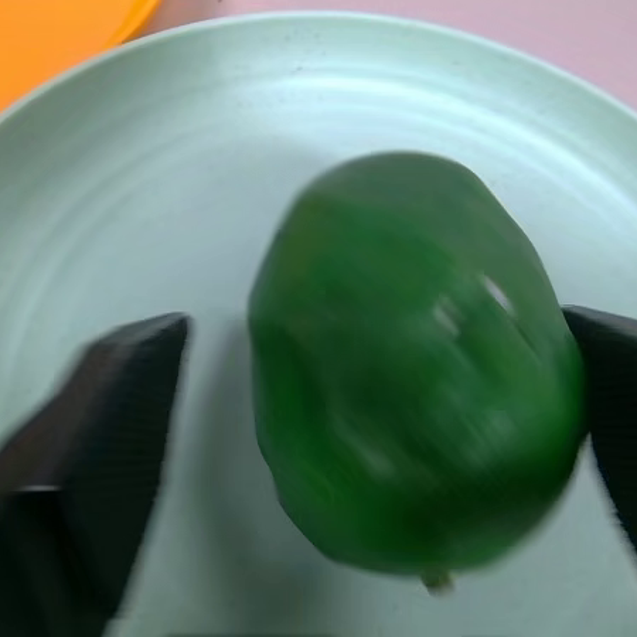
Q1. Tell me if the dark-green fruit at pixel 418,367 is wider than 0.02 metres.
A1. Yes

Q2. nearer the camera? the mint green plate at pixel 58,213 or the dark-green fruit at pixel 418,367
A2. dark-green fruit

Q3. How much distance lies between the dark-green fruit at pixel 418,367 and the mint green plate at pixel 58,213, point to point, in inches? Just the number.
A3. 3.6

